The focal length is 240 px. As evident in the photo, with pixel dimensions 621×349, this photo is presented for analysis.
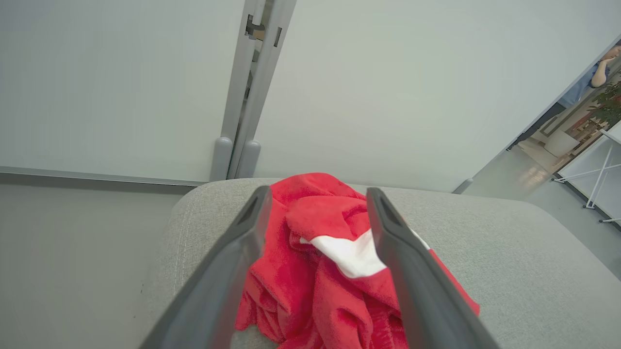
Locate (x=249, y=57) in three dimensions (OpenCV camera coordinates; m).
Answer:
(-0.122, -0.234, 0.477)

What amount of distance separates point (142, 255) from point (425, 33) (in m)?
0.816

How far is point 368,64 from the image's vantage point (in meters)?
0.550

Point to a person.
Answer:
(599, 70)

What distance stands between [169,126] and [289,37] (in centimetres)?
32.5

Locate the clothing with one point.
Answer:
(315, 222)

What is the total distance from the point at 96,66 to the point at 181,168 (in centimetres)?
27.4

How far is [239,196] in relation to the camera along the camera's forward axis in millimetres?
329

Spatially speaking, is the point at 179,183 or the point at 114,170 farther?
the point at 179,183

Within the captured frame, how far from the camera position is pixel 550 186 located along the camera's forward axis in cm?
267.6

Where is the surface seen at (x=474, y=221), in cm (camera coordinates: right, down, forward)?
(35.2, 10.5, 50.4)

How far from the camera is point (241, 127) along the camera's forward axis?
579 millimetres

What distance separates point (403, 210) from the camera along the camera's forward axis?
0.436 meters

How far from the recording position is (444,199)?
1.803ft

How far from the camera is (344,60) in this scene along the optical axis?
529mm

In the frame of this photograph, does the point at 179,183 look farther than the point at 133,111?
Yes

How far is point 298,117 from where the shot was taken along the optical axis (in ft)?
1.967

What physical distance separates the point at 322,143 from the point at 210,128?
0.297 metres

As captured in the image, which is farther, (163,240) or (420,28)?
(420,28)
